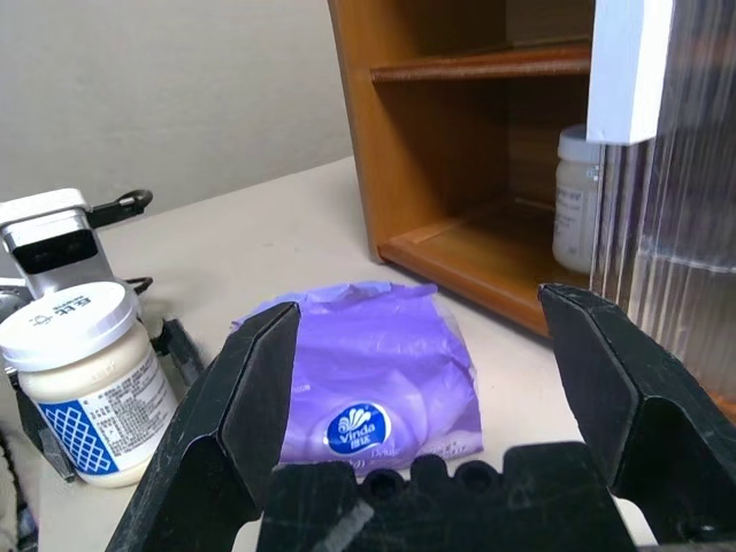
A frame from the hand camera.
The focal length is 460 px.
[request] Estimate the camera's range to the point at (666,230). (in m) Answer in JSON.
[reply] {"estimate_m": 0.202}
[request] Is the point at (630,110) nearer to the camera than the point at (186,536), or the other way round? Answer in JSON.
[reply] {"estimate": "point at (186,536)"}
[request] Say the depth of the point at (643,41). (in m) Answer in JSON.
[reply] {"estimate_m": 0.164}
[request] nearer the camera? the point at (66,483) or the point at (301,407)
Answer in JSON.
[reply] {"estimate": "point at (301,407)"}
[request] Depth reading at the point at (720,48)? (in m) Answer in JSON.
[reply] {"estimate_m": 0.170}
[request] Give an estimate of the distance between the point at (301,407) and the point at (643,41). (in m) Answer in JSON.
[reply] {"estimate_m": 0.190}
[request] What is the direct line distance between the point at (66,483) and the point at (720,48)? (in m) Answer in JSON.
[reply] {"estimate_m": 0.341}
